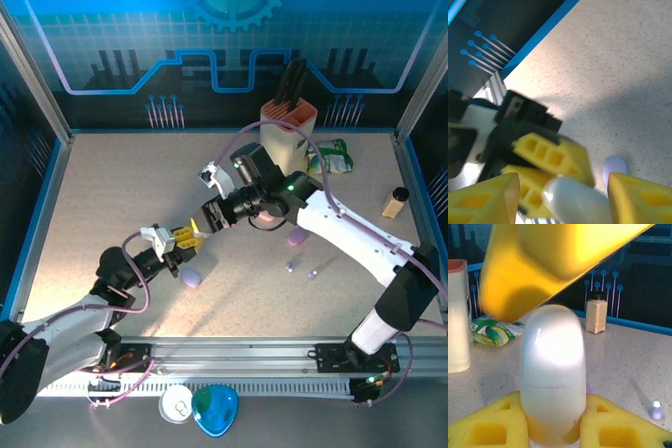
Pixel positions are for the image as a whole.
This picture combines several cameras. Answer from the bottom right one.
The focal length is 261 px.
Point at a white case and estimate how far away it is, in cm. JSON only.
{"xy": [551, 370], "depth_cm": 6.9}
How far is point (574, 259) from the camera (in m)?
0.054
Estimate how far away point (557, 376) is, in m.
0.069
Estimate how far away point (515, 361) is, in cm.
54.9
